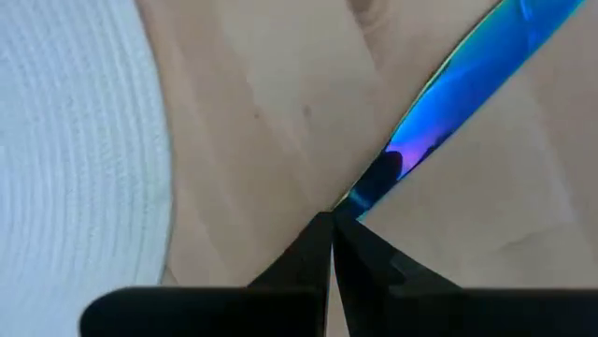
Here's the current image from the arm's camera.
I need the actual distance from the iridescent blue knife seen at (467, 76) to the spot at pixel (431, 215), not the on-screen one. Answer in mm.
52
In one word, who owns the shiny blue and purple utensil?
Unknown
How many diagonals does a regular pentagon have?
Five
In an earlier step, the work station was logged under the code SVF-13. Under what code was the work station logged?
SVF-13
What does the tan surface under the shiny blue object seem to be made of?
Wood
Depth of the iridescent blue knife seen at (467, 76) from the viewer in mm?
104
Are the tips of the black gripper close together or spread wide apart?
Close together
